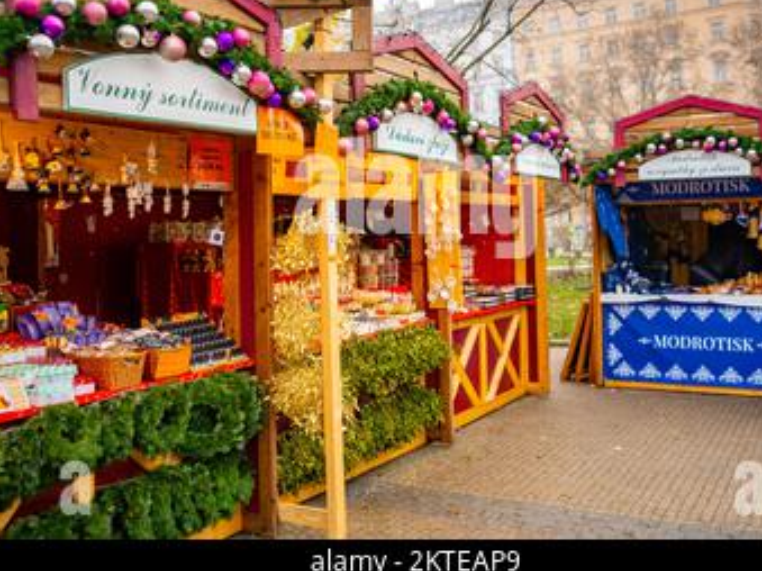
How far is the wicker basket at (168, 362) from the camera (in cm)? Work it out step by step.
Edges: (146, 361), (191, 361)
True size ≈ 27.9 cm
Size in the image = 191 - 146 = 45 px
Focal length ≈ 780 px
Distance from the camera = focal length * true size / size in the image = 780 * 27.9 / 45 = 483.6 cm
